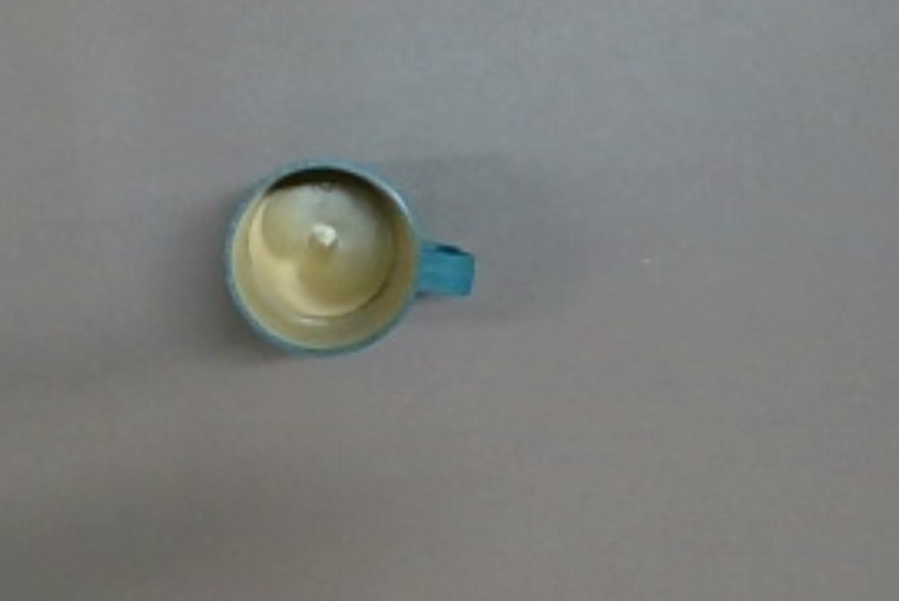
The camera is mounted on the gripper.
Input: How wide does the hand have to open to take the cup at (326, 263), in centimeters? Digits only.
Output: 9.0
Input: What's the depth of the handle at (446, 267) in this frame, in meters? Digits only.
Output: 0.613
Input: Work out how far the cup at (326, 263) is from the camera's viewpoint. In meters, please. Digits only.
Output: 0.623
